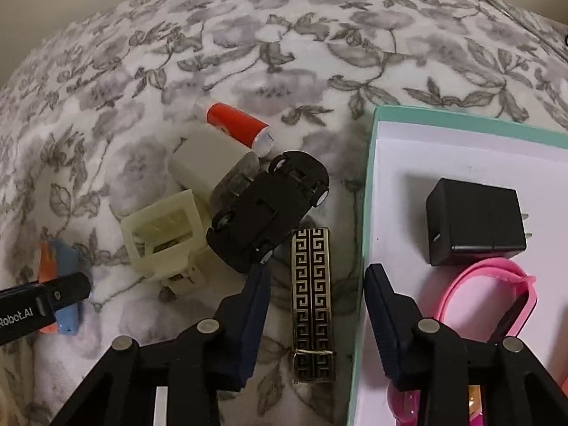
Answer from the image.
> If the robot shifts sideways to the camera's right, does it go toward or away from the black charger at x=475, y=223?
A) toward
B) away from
A
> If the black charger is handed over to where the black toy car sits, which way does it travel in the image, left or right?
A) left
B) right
A
